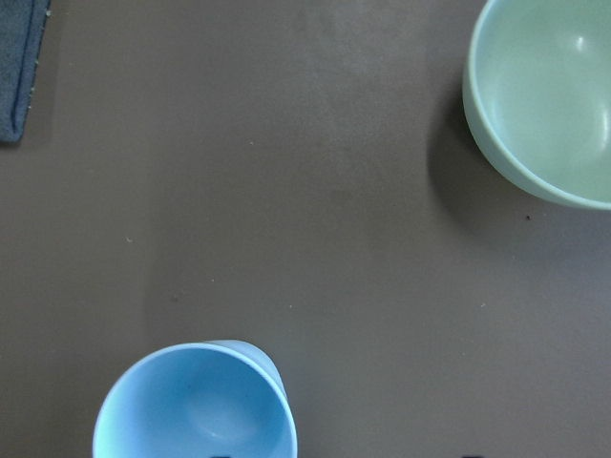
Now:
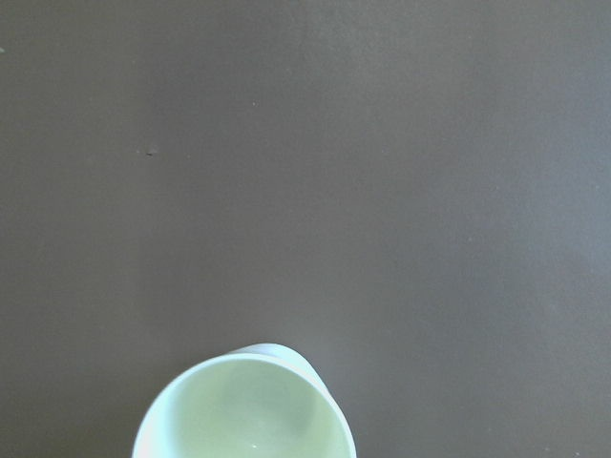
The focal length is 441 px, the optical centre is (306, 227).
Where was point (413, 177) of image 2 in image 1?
out of view
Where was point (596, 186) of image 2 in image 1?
out of view
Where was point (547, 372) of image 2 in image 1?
out of view
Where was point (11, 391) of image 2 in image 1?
out of view
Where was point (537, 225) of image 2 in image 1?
out of view
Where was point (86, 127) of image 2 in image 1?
[79, 440]
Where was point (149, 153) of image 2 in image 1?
out of view
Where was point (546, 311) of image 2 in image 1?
out of view
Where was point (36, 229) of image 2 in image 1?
out of view
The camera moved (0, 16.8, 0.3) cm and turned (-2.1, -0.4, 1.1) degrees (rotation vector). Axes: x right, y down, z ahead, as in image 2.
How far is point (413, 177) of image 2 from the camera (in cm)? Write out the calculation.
In image 1: out of view, so can't triangulate
Estimated depth ≈ 24.2 cm
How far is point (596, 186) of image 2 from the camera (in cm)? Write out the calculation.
In image 1: out of view, so can't triangulate
Estimated depth ≈ 24.1 cm
